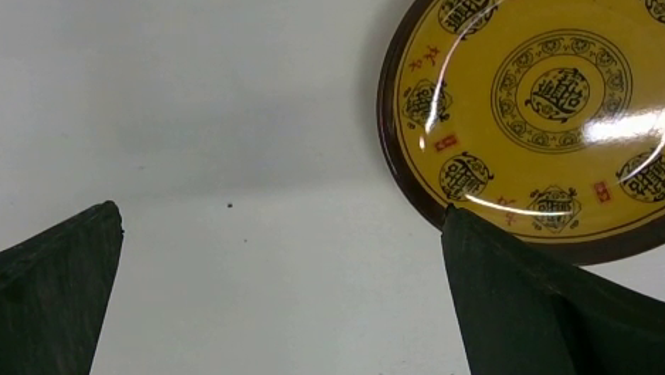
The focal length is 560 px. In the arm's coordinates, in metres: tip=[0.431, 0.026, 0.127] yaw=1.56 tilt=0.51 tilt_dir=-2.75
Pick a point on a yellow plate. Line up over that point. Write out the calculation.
Yellow plate: pixel (570, 84)
Where the gripper would land: (344, 91)
Gap right in the image ≈ 0.094 m
Gap up in the image ≈ 0.009 m
Image right, in the arm's axes = (cos(yaw), sin(yaw)) = (cos(1.56), sin(1.56)) = (0.011, 1.000)
Image up, in the arm's axes = (-sin(yaw), cos(yaw)) = (-1.000, 0.011)
Move = gap right * image right + gap up * image up = 0.094 * (0.011, 1.000) + 0.009 * (-1.000, 0.011) = (-0.008, 0.094) m
Target = tip + move = (0.431, 0.026) + (-0.008, 0.094) = (0.423, 0.120) m
Distance to move = sqrt((-0.008)^2 + 0.094^2) = 0.094 m
Already lined up (within 0.02 m)? 0.094 >= 0.02, so no
